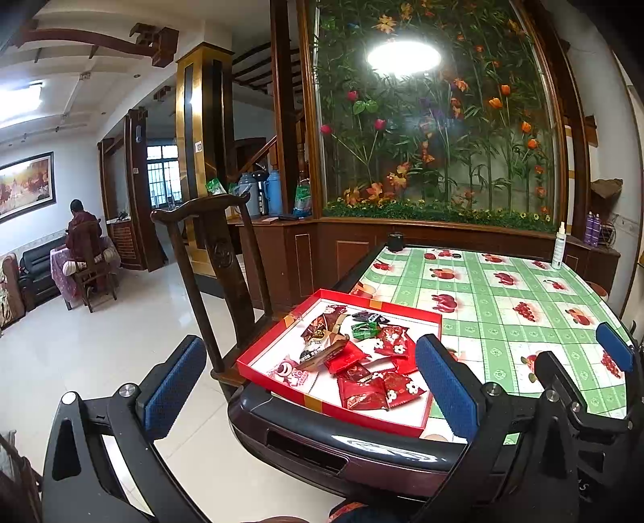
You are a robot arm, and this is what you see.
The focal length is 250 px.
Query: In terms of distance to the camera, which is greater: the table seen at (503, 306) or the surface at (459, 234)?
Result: the surface at (459, 234)
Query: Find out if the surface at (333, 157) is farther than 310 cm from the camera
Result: no
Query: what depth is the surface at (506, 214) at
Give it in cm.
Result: 123.3 cm
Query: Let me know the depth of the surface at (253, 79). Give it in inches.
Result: 130.1 in
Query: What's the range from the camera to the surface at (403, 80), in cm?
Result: 121.4 cm
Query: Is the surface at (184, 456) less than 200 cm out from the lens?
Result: yes
